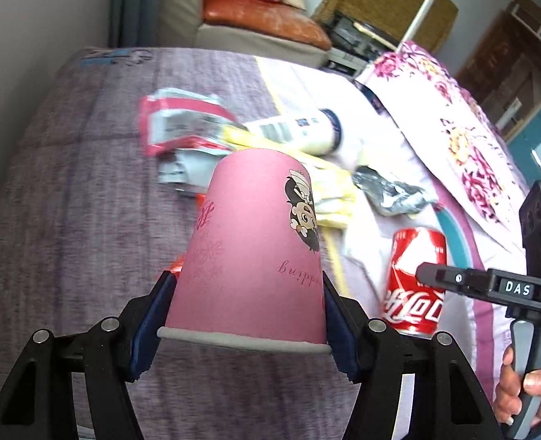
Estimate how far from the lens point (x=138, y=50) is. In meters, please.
0.294m
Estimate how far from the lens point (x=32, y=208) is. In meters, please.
0.148m
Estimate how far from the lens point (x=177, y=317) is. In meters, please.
0.078m
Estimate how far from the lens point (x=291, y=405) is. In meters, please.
0.162m
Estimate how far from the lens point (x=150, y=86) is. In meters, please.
0.266m
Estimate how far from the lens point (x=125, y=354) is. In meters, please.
0.059m
